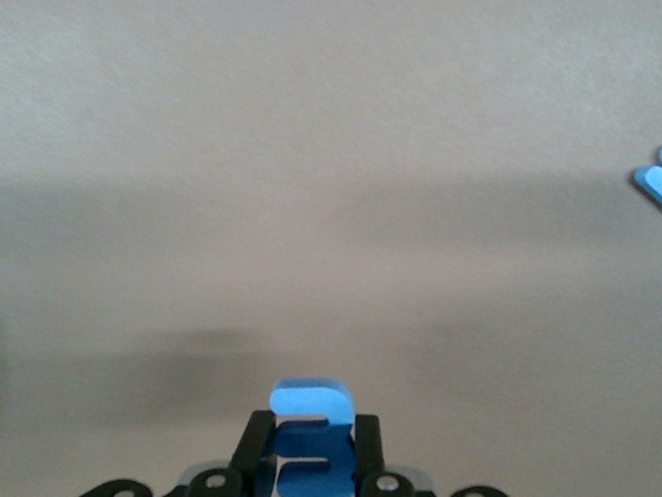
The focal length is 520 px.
I'm trying to figure out if the blue three-pronged letter at (x=312, y=441) or pixel (x=496, y=190) is closer to the camera. Which?
=> The blue three-pronged letter at (x=312, y=441).
Please estimate how far pixel (x=258, y=376) lies from pixel (x=496, y=190). Round it.
=> ~14cm.
Depth reading at pixel (x=159, y=428)? Round it.
=> ~24cm.
